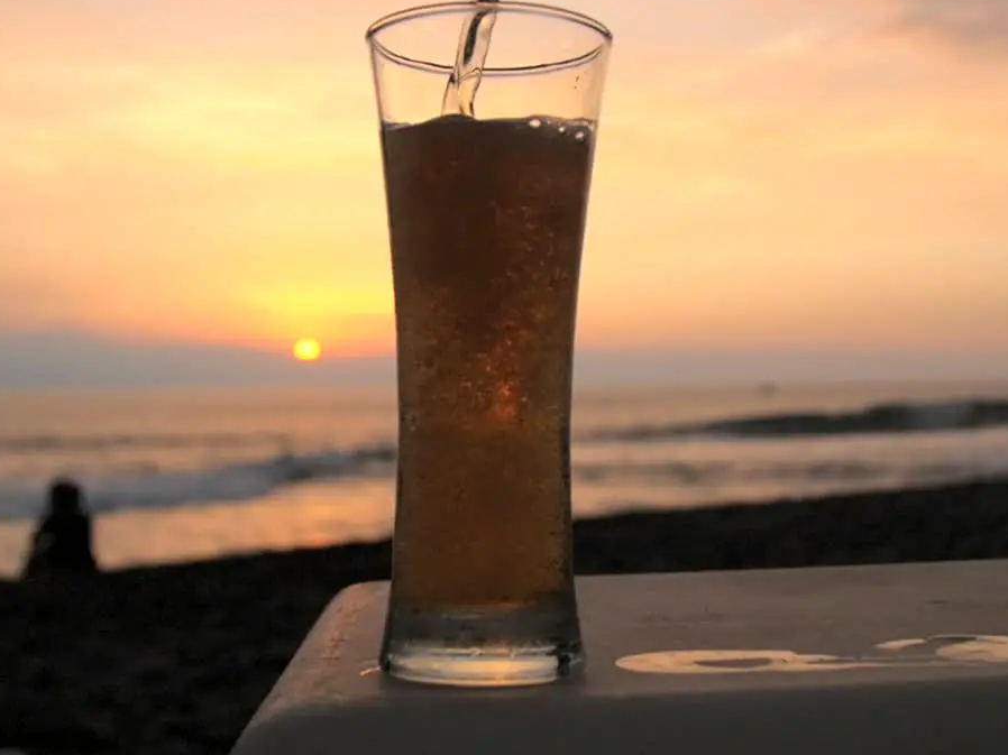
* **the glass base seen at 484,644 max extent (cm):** 6
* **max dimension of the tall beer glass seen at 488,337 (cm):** 19
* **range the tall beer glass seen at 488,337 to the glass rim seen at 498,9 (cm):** 10
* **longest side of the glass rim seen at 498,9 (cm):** 7
